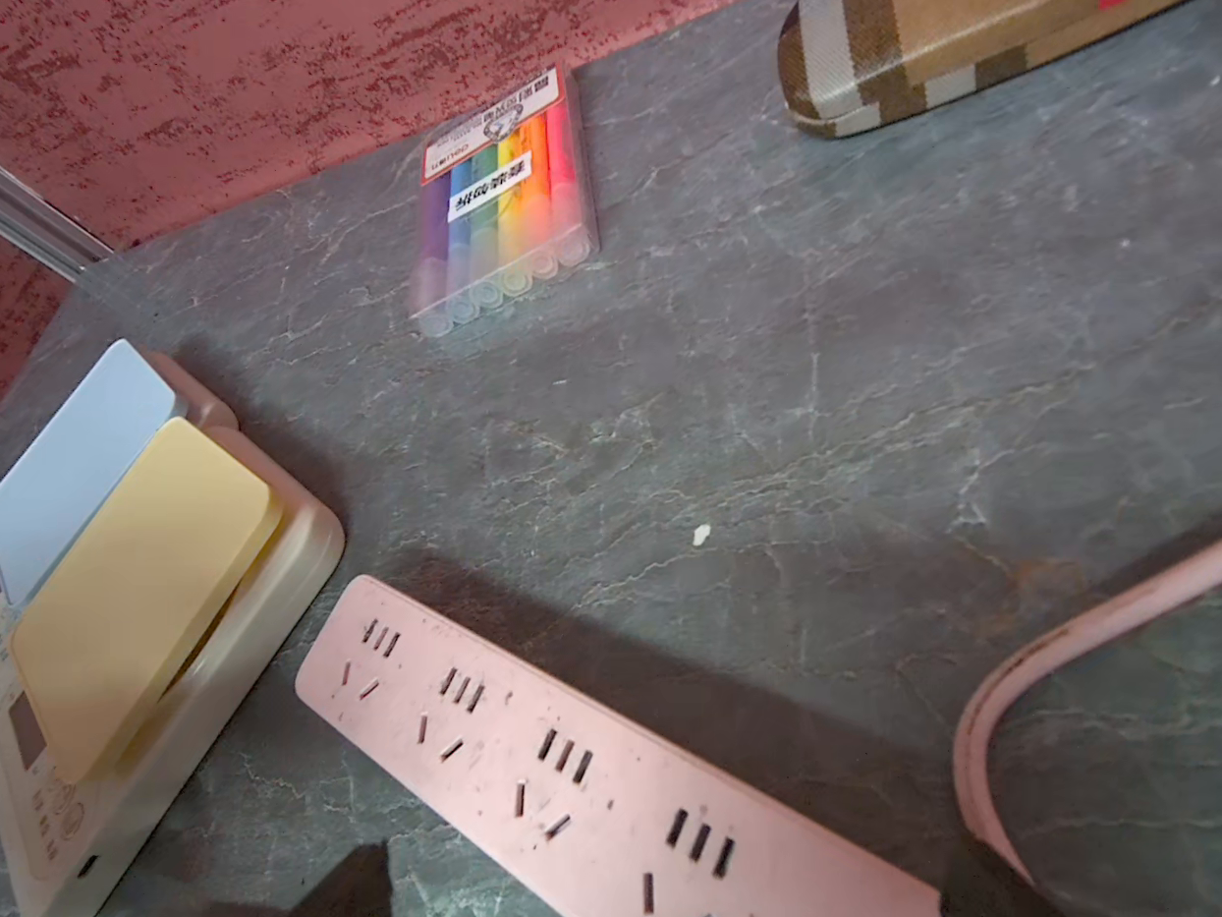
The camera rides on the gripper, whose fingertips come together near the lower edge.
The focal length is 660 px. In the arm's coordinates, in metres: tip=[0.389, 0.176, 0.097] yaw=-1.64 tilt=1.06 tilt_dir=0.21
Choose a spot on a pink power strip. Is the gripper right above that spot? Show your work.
Pink power strip: pixel (595, 799)
Going straight down, the gripper lands at: (781, 899)
Gap right in the picture ≈ -0.046 m
Gap up in the picture ≈ 0.021 m
Picture right, in the arm's axes = (cos(yaw), sin(yaw)) = (cos(-1.64), sin(-1.64)) = (-0.069, -0.998)
Picture up, in the arm's axes = (-sin(yaw), cos(yaw)) = (0.998, -0.069)
Move = gap right · picture right + gap up · picture up = -0.046 · (-0.069, -0.998) + 0.021 · (0.998, -0.069) = (0.024, 0.044) m
Goal = tip + move = (0.389, 0.176) + (0.024, 0.044) = (0.413, 0.220) m
Length of the move = √(0.024² + 0.044²) = 0.050 m
Lined up (within 0.02 m)? 0.050 ≥ 0.02, so no
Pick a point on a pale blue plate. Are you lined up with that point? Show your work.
Pale blue plate: pixel (79, 472)
Going straight down, the gripper lands at: (781, 899)
Gap right in the picture ≈ -0.368 m
Gap up in the picture ≈ 0.190 m
Picture right, in the arm's axes = (cos(yaw), sin(yaw)) = (cos(-1.64), sin(-1.64)) = (-0.069, -0.998)
Picture up, in the arm's axes = (-sin(yaw), cos(yaw)) = (0.998, -0.069)
Move = gap right · picture right + gap up · picture up = -0.368 · (-0.069, -0.998) + 0.190 · (0.998, -0.069) = (0.215, 0.354) m
Goal = tip + move = (0.389, 0.176) + (0.215, 0.354) = (0.604, 0.530) m
Length of the move = √(0.215² + 0.354²) = 0.414 m
Lined up (within 0.02 m)? 0.414 ≥ 0.02, so no
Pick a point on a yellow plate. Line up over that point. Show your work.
Yellow plate: pixel (137, 595)
Going straight down, the gripper lands at: (781, 899)
Gap right in the picture ≈ -0.267 m
Gap up in the picture ≈ 0.107 m
Picture right, in the arm's axes = (cos(yaw), sin(yaw)) = (cos(-1.64), sin(-1.64)) = (-0.069, -0.998)
Picture up, in the arm's axes = (-sin(yaw), cos(yaw)) = (0.998, -0.069)
Move = gap right · picture right + gap up · picture up = -0.267 · (-0.069, -0.998) + 0.107 · (0.998, -0.069) = (0.125, 0.259) m
Goal = tip + move = (0.389, 0.176) + (0.125, 0.259) = (0.514, 0.435) m
Length of the move = √(0.125² + 0.259²) = 0.288 m
Lined up before moving (within 0.02 m)? 0.288 ≥ 0.02, so no
